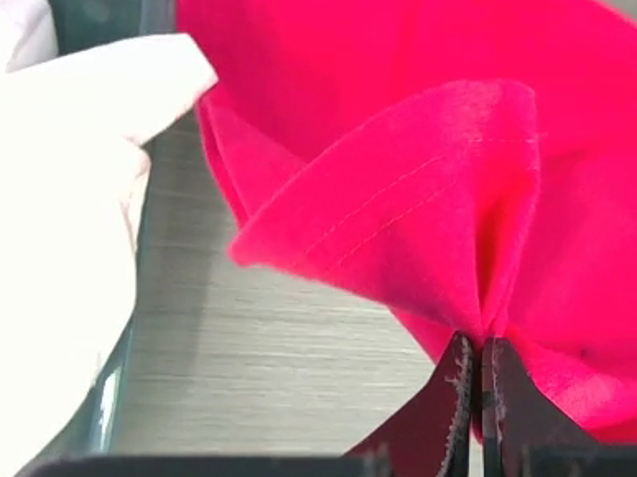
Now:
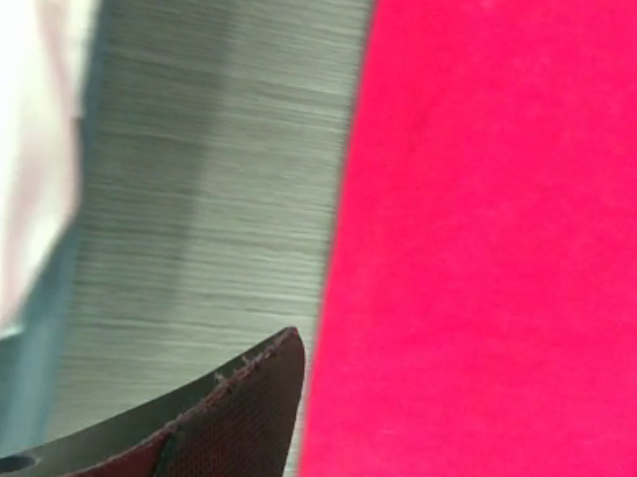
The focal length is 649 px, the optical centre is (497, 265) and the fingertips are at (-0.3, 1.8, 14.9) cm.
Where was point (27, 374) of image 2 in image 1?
[98, 416]
